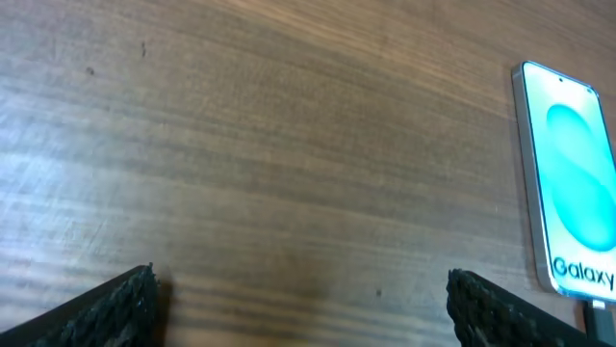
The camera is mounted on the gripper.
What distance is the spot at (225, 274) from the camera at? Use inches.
About 4 inches.

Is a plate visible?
No.

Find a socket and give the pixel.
No socket in view, so I can't say.

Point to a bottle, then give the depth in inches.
This photo doesn't show any bottle.

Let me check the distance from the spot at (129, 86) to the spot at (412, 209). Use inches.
About 5 inches.

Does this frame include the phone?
Yes.

